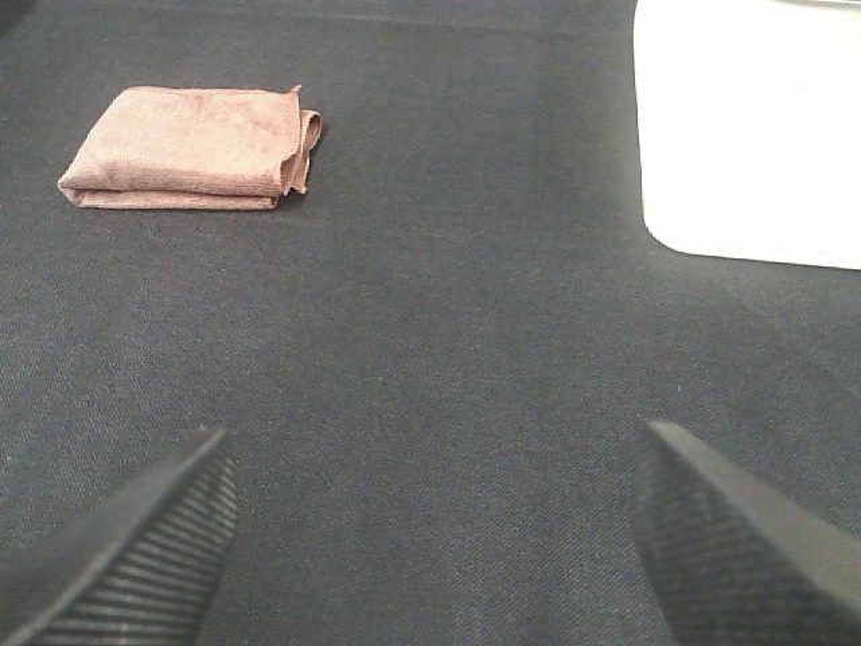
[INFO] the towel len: 0.17 m
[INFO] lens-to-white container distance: 0.55 m
